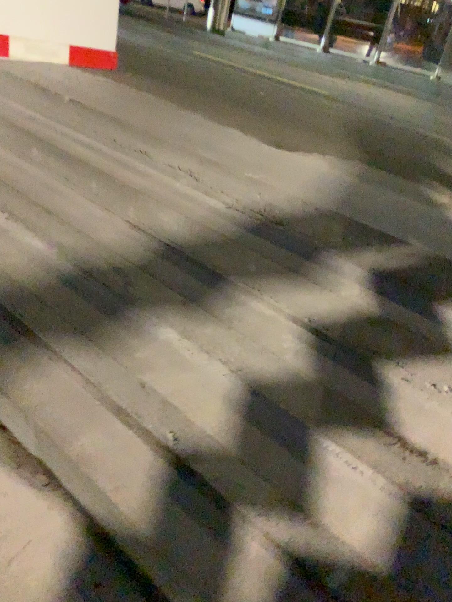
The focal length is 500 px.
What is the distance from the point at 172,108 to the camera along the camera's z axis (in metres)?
3.27

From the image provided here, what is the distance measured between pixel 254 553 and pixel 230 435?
327 millimetres

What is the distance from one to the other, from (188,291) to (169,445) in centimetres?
57

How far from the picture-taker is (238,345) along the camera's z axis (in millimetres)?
1704

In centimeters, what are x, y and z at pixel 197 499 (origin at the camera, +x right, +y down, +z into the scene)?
(-8, 59, 147)

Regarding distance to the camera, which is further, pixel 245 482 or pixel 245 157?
pixel 245 157

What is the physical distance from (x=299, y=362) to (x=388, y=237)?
64cm

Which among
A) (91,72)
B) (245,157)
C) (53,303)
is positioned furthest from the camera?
(91,72)

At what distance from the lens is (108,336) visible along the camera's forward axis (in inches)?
71.8

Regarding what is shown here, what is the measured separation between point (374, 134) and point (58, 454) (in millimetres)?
4118

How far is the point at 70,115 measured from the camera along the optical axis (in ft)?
9.39

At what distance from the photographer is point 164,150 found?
2.46 meters

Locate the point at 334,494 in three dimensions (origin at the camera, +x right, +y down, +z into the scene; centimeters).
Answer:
(30, 54, 139)

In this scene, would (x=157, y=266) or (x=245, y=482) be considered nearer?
(x=245, y=482)

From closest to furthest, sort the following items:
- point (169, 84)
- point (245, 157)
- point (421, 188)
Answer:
point (245, 157) < point (421, 188) < point (169, 84)

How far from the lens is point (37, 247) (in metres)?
2.26

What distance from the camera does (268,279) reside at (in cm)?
188

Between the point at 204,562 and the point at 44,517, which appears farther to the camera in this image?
the point at 44,517

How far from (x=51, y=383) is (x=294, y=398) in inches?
33.8

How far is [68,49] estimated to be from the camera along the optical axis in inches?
153

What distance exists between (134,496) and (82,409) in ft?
1.24

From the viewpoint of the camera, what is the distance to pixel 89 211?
231 centimetres

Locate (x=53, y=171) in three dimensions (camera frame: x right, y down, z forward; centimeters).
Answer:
(-89, -67, 256)
